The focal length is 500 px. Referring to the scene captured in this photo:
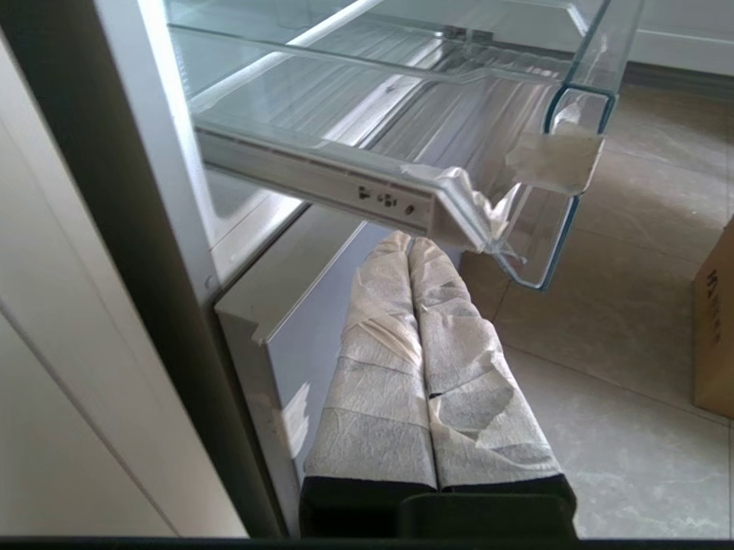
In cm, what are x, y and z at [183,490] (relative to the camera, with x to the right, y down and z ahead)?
(-17.3, 20.1, 46.2)

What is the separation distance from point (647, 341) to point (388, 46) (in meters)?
1.114

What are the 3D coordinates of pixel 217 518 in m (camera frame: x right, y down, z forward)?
(-0.167, 0.271, 0.549)

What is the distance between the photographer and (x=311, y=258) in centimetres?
40.4

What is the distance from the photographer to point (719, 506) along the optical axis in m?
1.025

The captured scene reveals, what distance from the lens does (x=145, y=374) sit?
0.364 meters

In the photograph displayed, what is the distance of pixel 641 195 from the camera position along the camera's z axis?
5.723 ft

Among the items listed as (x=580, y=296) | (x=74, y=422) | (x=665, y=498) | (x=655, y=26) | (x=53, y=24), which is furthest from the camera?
(x=580, y=296)

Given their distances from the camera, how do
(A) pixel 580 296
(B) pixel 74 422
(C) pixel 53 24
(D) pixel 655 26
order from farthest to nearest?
(A) pixel 580 296 > (D) pixel 655 26 > (B) pixel 74 422 > (C) pixel 53 24

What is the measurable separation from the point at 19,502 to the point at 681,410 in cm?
131.1

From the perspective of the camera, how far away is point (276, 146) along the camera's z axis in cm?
34.1

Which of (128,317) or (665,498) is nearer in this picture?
(128,317)

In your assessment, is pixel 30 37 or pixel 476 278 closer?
pixel 30 37

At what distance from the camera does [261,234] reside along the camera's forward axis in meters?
0.410

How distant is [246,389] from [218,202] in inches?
6.15

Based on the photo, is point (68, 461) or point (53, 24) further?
point (68, 461)

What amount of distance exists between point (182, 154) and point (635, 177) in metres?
1.893

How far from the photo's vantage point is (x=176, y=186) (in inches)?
11.87

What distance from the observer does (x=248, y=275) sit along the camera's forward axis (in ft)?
1.291

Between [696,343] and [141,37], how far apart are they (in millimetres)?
1443

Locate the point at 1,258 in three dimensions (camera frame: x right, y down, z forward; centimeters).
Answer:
(-17.6, -0.8, 23.6)

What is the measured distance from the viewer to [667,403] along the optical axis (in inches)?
46.79

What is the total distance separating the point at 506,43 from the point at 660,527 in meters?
0.961
